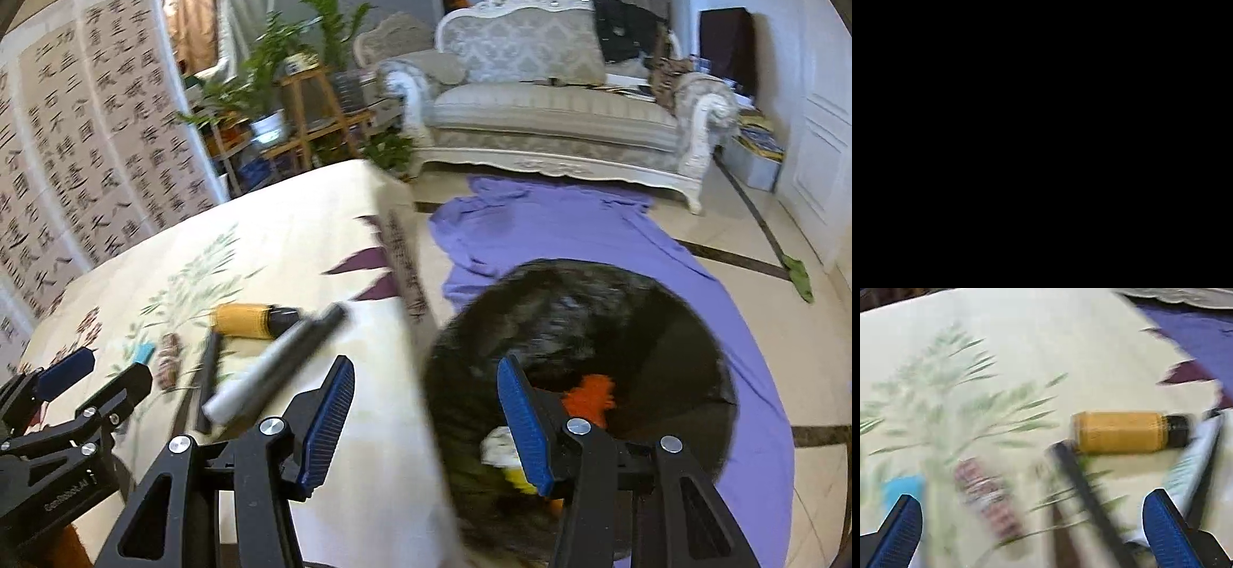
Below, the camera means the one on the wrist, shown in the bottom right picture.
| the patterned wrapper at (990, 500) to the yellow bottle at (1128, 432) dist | 8.5 cm |
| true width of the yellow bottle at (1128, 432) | 2.6 cm |
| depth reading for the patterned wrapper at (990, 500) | 17.6 cm |
